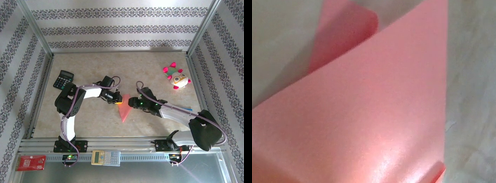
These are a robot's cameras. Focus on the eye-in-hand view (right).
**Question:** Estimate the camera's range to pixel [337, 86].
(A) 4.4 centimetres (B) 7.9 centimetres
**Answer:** (B)

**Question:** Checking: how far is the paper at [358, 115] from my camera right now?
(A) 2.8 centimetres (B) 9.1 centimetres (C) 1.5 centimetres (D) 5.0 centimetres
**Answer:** (B)

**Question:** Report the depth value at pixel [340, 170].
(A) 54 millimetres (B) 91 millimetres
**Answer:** (B)

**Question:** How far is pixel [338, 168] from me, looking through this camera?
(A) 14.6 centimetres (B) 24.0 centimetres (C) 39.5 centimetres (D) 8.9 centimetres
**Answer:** (D)

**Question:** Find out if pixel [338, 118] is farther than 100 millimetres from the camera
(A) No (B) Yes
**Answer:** (A)

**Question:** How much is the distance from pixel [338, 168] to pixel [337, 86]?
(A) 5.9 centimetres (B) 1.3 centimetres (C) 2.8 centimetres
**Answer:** (C)

